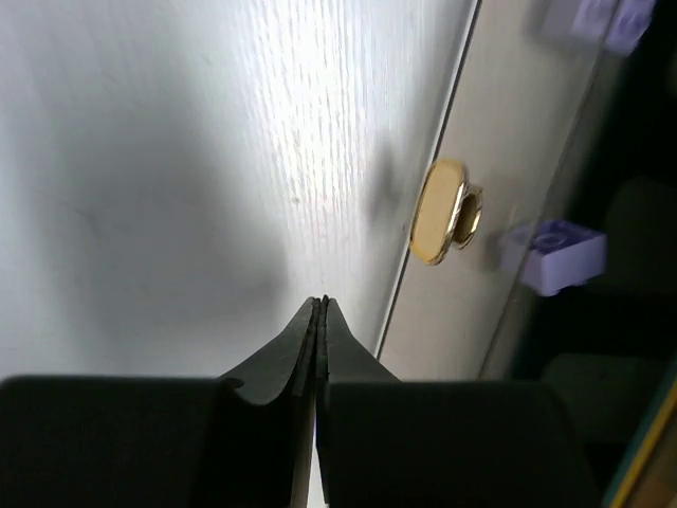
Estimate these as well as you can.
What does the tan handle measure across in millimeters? 24 millimeters
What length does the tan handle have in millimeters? 38 millimeters
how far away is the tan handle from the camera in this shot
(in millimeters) 148 millimeters
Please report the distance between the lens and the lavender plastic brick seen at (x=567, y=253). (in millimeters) 202 millimeters
